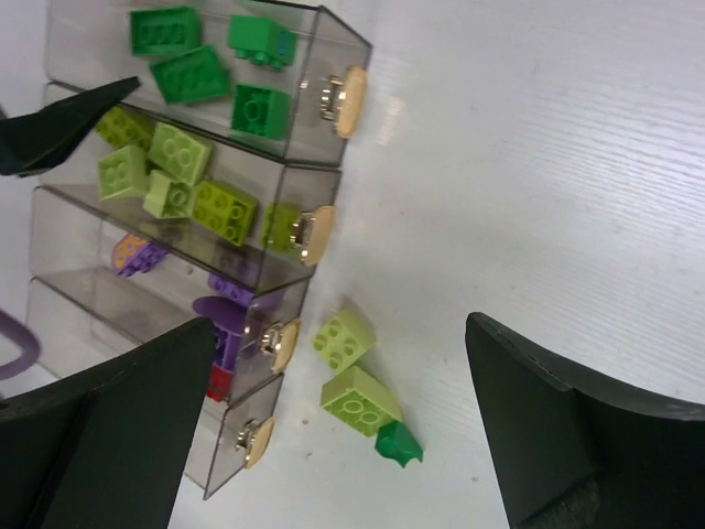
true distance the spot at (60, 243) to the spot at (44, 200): 4.3cm
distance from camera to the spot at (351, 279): 30.2cm
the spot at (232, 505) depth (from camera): 38.6cm
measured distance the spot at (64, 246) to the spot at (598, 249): 40.8cm
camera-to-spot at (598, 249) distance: 23.5cm
